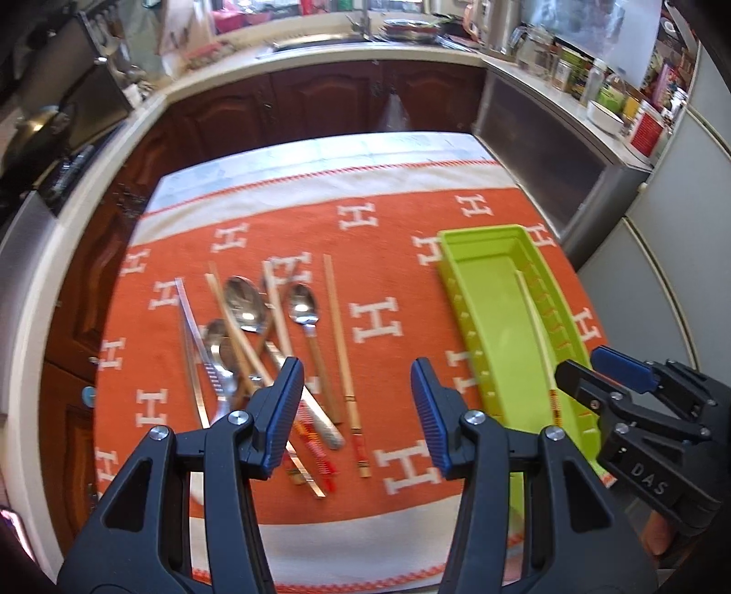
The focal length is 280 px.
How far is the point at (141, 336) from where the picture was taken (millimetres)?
Approx. 291 millimetres
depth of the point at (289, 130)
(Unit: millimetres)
Approx. 937 millimetres
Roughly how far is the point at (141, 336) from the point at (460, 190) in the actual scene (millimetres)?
Approx. 529 millimetres
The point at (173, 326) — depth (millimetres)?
Approx. 300 millimetres
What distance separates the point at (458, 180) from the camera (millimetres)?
Approx. 442 millimetres
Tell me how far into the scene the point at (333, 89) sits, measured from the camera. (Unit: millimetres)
Approx. 823 millimetres
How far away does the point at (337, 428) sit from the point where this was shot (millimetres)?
Approx. 246 millimetres
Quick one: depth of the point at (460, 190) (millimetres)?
Approx. 427 millimetres
